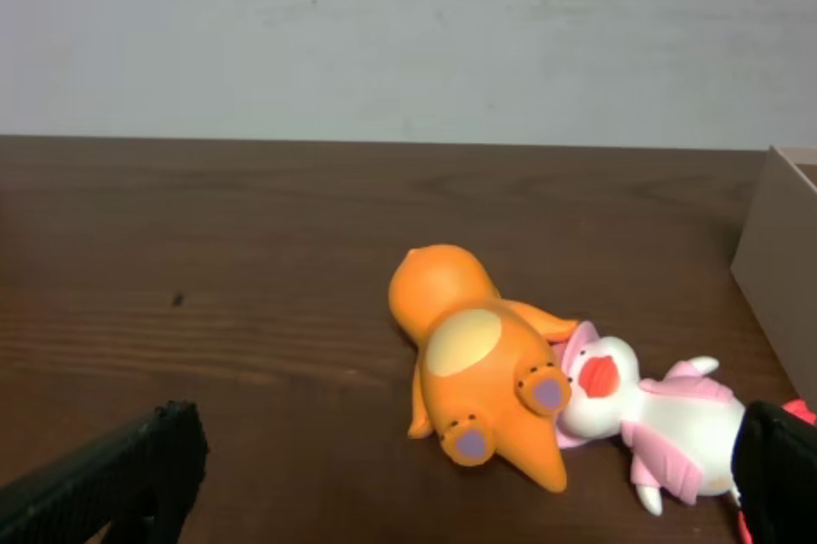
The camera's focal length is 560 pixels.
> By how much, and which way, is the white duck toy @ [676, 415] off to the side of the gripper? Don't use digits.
right four inches
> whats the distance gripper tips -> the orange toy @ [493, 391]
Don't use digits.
six inches
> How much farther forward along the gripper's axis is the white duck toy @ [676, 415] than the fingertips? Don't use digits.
five inches
